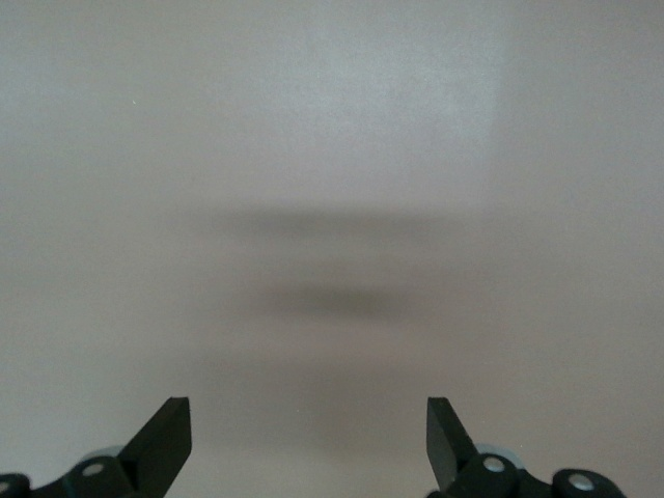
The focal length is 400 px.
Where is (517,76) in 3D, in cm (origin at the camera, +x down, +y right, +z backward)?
(-18.0, 18.5, -40.5)

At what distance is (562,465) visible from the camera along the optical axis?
20.06 inches

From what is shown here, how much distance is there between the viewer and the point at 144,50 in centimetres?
41.9

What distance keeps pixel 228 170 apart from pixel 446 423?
382mm

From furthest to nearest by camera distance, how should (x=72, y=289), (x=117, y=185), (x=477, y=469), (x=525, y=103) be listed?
(x=72, y=289), (x=117, y=185), (x=525, y=103), (x=477, y=469)

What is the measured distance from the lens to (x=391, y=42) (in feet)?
1.327

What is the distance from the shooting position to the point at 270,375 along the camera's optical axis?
1.646ft

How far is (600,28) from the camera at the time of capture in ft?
1.283

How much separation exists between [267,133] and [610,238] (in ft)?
1.288

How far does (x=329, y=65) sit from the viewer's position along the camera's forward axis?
413 mm

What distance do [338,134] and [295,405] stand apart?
33.5 centimetres

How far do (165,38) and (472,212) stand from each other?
374 mm

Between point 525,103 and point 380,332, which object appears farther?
point 380,332

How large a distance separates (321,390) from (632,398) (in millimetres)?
377

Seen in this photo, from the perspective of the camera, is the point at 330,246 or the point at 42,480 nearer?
the point at 330,246

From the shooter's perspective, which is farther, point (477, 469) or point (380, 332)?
point (380, 332)

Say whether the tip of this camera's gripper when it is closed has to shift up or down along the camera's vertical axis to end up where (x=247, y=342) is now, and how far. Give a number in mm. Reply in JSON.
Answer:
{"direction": "down", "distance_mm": 47}

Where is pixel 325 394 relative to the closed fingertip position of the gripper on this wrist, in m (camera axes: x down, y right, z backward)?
(0.115, -0.002, -0.340)

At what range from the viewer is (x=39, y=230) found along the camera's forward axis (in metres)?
0.474

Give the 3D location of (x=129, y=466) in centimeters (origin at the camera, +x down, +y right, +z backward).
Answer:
(6.0, -5.8, -11.3)

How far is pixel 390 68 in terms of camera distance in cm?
41.1

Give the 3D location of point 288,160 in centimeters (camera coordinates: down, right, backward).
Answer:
(-10.2, -5.0, -43.8)

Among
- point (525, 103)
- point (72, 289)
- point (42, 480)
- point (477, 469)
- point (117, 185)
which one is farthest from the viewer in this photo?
point (42, 480)

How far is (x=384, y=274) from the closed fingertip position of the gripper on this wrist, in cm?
30.8

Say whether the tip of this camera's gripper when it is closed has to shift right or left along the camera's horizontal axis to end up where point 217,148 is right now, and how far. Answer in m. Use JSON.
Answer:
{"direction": "left", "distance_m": 0.119}

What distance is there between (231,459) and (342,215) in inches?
14.24

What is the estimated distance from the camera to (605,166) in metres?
0.421
